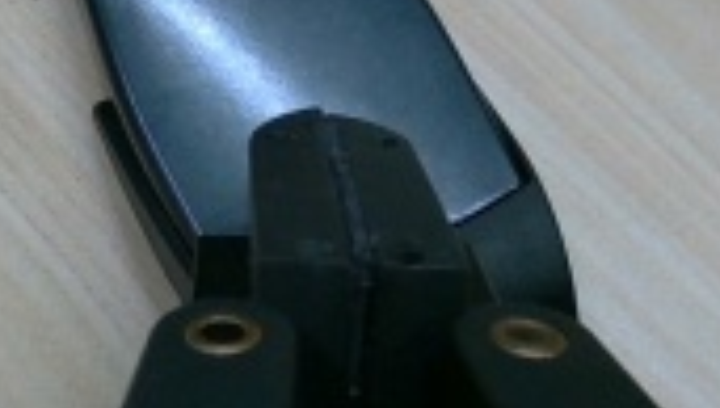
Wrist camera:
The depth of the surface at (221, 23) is 4.6 in.
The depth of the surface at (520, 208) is 4.0 in.
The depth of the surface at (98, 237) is 4.9 in.
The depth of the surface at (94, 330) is 4.7 in.
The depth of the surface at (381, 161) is 3.6 in.
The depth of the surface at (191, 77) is 4.1 in.
